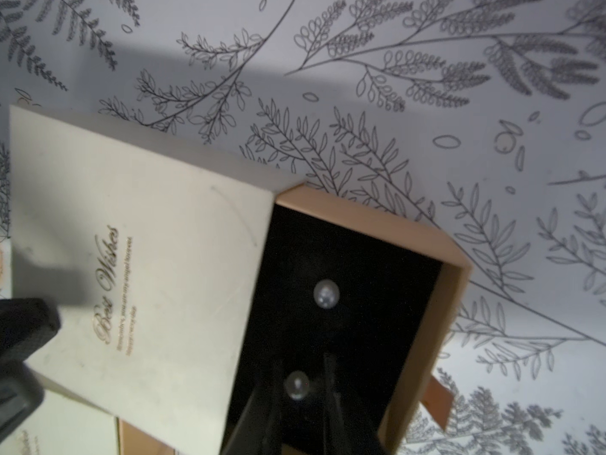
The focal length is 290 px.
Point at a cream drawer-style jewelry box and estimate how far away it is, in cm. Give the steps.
Pixel: (177, 245)
Edges: (11, 235), (428, 382)
Size in pixels = √((428 - 11)² + (382 - 235)²) = 442 px
True size ≈ 14.2 cm
Distance from the camera = focal length · true size / size in pixels = 290 · 14.2 / 442 = 9.3 cm
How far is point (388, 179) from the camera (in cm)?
10.0
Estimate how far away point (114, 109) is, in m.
0.124
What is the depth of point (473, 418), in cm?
10.8
